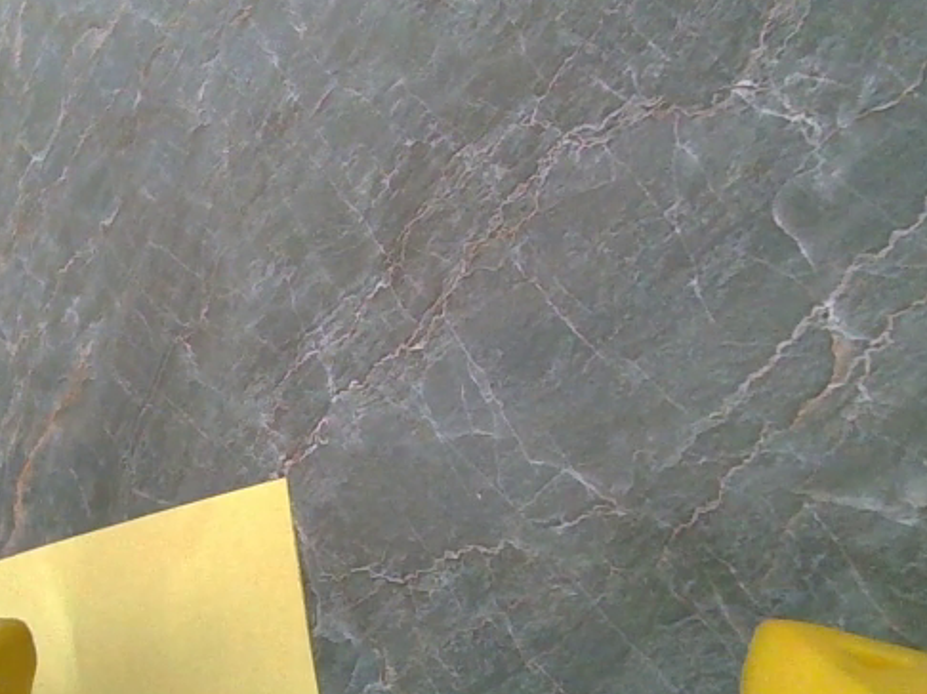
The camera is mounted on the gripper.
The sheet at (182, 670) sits 0.160 m from the gripper's fingertips.
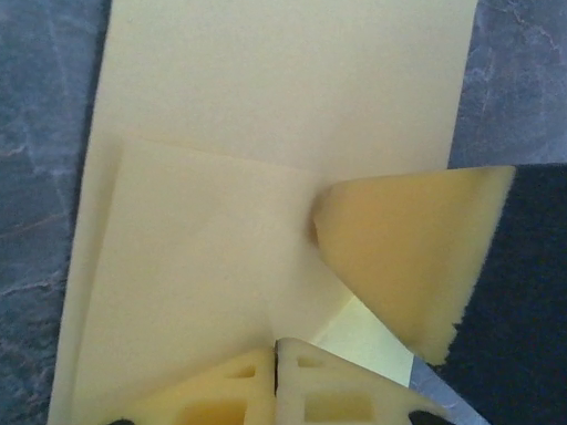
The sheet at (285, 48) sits 0.066 m from the gripper's fingertips.
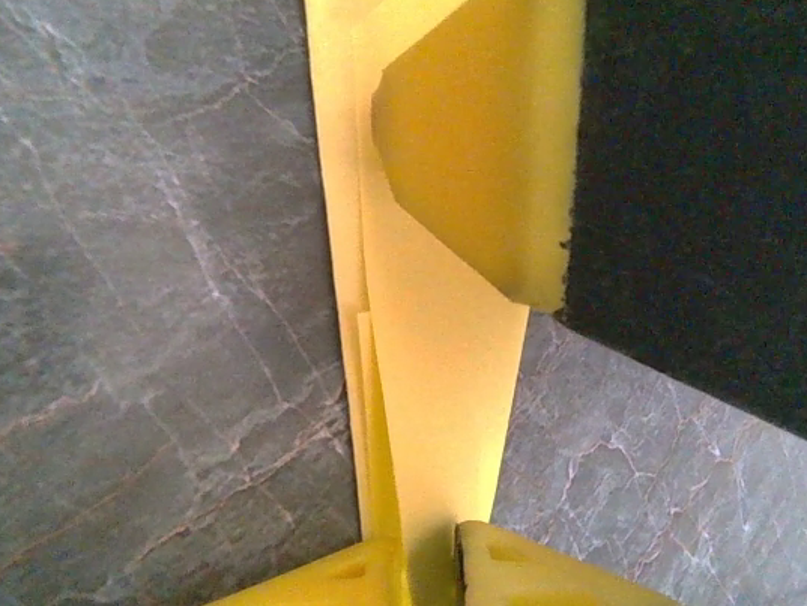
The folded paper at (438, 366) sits 0.030 m from the gripper's fingertips.
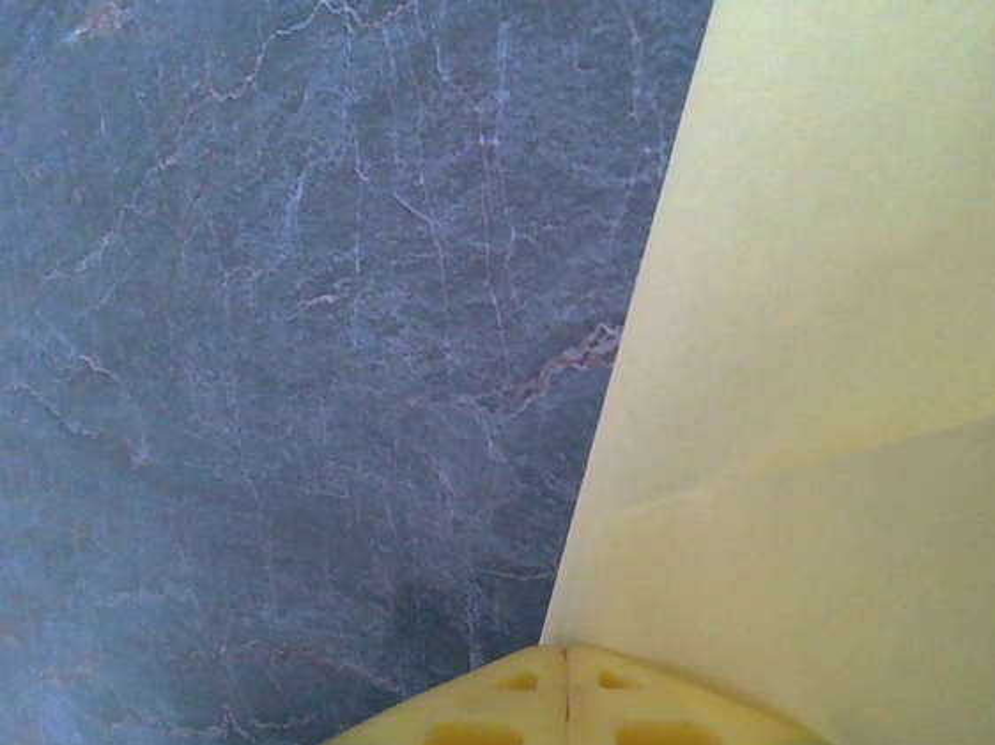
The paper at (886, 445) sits 0.052 m from the gripper's fingertips.
